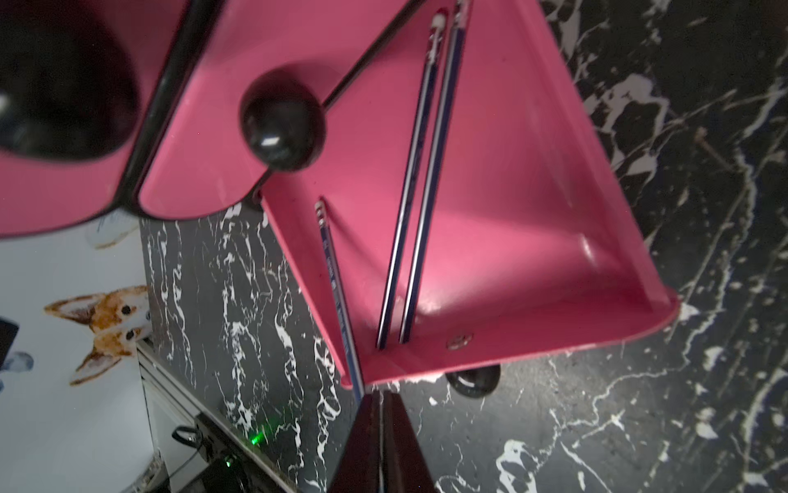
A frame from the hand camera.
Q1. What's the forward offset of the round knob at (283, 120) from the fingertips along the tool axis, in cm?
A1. 3.5

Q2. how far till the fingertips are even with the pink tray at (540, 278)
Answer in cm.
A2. 6.2

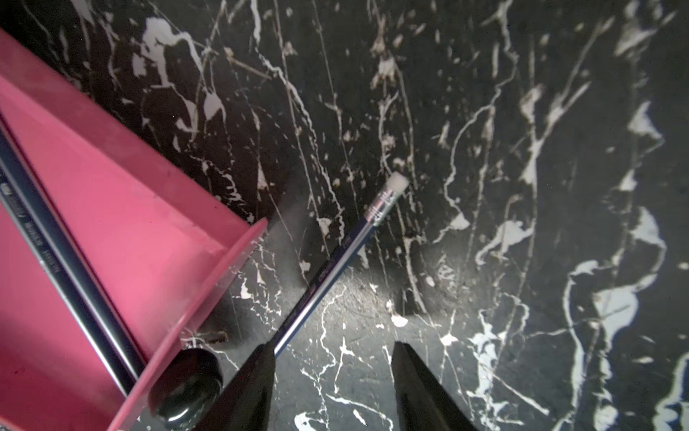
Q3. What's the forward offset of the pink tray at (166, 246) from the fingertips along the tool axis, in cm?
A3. 3.5

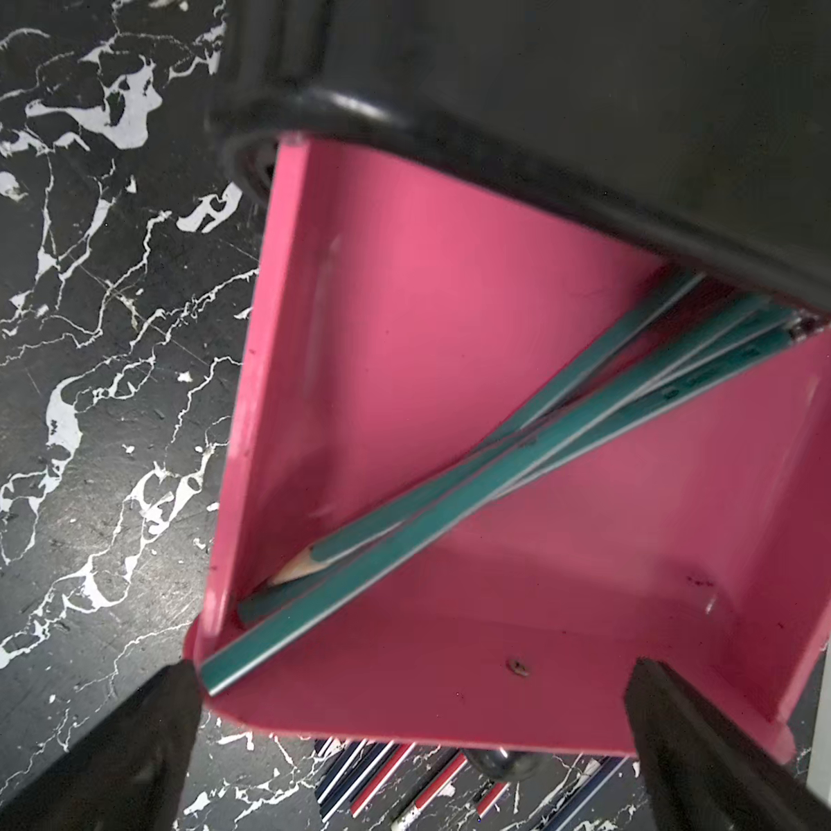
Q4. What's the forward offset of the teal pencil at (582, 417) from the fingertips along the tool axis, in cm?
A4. 5.0

